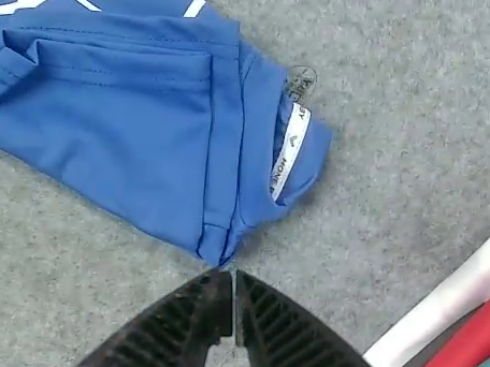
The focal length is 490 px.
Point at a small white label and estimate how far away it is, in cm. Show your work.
Pixel: (301, 116)
Edge pixels: (273, 199), (303, 107)
Size in pixels = √((303 − 273)² + (199 − 107)²) = 97 px
Actual size ≈ 5.0 cm
Depth = focal length × actual size ÷ size in pixels = 490 × 5.0 ÷ 97 = 25.3 cm
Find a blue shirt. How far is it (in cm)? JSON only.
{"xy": [83, 69], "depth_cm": 24.0}
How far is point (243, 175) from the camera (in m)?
0.250
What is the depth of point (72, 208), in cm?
26.1
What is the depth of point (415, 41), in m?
0.271
